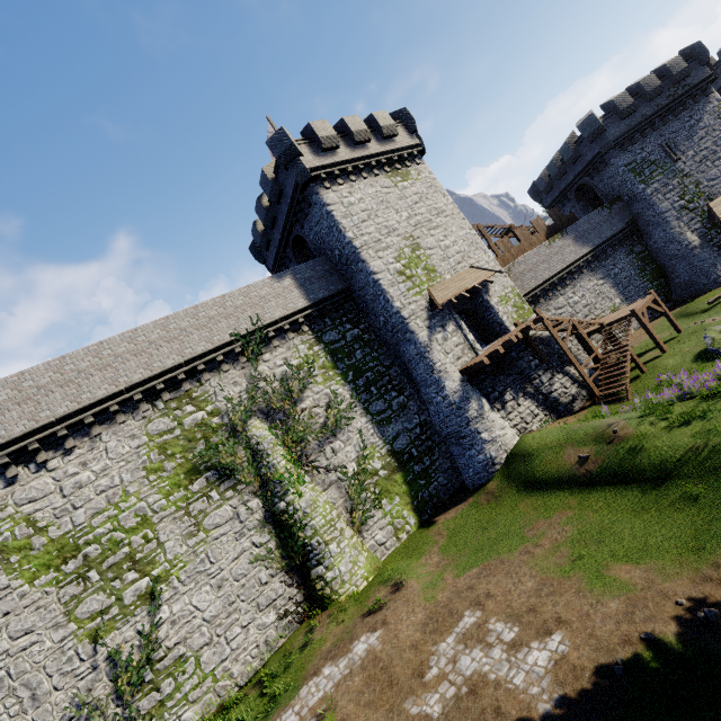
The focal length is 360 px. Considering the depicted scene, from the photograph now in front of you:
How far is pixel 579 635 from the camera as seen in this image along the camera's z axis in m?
8.88

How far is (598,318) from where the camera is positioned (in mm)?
26797

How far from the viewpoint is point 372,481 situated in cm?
1955

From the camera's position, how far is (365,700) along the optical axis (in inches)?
418

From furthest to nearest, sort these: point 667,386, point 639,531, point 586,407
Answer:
1. point 586,407
2. point 667,386
3. point 639,531

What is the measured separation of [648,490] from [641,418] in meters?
3.47

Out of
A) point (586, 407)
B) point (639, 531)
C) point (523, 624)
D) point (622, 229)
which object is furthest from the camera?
point (622, 229)

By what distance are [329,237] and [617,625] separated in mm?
20851

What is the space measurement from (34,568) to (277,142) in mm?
22767

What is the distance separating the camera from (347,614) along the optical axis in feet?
48.7

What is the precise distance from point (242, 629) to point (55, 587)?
24.0 feet

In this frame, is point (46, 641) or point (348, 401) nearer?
point (46, 641)

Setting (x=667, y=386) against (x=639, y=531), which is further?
(x=667, y=386)

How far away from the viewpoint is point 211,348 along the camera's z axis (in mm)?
18219

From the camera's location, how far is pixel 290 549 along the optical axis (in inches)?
658

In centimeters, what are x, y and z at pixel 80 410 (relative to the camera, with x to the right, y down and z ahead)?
(-1196, 214, 1540)

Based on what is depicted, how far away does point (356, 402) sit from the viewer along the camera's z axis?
818 inches

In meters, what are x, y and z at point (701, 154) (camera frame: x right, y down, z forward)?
(27.55, -16.62, 29.14)

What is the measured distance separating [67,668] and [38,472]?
7.20 metres

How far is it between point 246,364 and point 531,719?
16788 mm

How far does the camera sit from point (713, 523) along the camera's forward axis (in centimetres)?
961

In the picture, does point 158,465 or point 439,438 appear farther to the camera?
point 439,438

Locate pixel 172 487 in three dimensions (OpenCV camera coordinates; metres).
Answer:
(-8.38, 5.66, 16.11)
